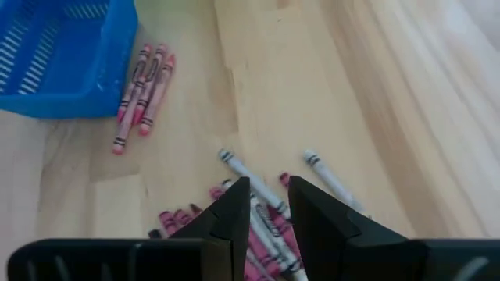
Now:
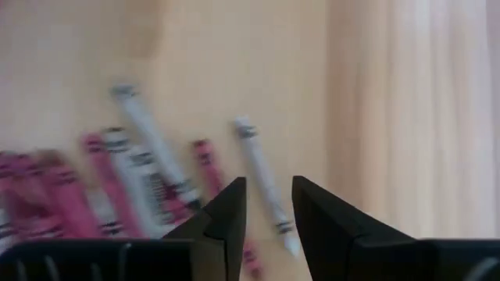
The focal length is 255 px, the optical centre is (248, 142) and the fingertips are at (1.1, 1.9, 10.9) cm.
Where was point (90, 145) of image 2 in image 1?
[215, 193]
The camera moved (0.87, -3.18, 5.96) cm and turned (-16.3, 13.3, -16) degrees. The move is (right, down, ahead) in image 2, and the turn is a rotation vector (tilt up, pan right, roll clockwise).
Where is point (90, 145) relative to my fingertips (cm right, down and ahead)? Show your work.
Same point in image 1: (215, 193)
Lens distortion: small
Without the rotation = (215, 193) rotated by (16.3, -13.3, 16) degrees = (149, 101)
Disparity in x = 149 - 90 = 59 px
Pixels from centre = 149 - 248 = -99 px
Depth = (focal length · move right - pixels from centre · move ahead) / disparity = (255 · 0.87 - (-99) · 5.96) / 59 = (221.85 - (-590.04)) / 59 = 811.89 / 59 = 13.8 cm
Right of the camera ≈ -8.7 cm
Down from the camera ≈ 0.2 cm
From the fingertips = (right, down, depth) - fingertips = (-8.7, 0.2, 13.8) - (1.1, 1.9, 10.9) = (-9.8, -1.7, 2.9) cm
Between the fingers? no
